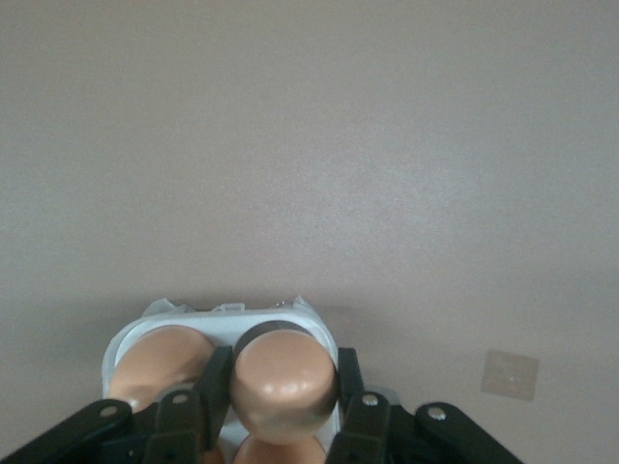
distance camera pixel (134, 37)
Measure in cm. In this image, the depth of pixel (134, 37) is roughly 20.6 cm.
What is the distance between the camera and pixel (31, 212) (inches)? The depth of pixel (31, 212) is 7.8 in.
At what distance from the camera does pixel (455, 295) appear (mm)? Pixel (455, 295) is at a depth of 202 mm.
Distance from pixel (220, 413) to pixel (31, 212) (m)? Pixel (31, 212) and pixel (220, 413) are 0.153 m apart.
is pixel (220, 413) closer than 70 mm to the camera No.
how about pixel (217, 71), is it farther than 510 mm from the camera No.
